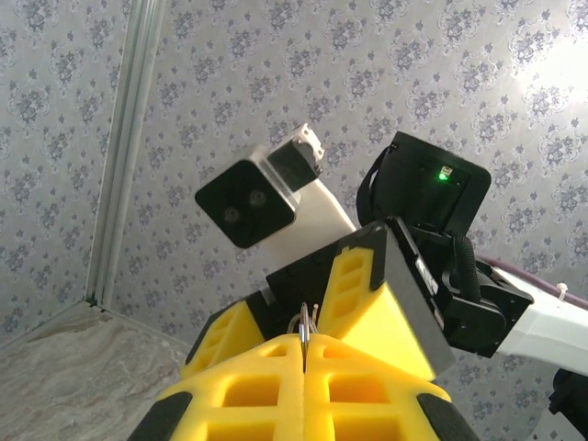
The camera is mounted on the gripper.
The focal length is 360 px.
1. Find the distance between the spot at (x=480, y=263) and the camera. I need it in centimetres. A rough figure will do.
It's roughly 29 centimetres from the lens.
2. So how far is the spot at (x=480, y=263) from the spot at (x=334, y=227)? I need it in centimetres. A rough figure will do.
approx 16 centimetres
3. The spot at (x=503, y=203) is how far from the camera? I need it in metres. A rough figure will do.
Around 0.63 metres.
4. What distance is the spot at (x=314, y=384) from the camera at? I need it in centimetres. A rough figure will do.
Its depth is about 7 centimetres.
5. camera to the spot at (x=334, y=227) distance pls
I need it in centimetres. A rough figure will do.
Roughly 20 centimetres from the viewpoint.
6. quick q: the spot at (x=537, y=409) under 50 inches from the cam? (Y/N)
Y
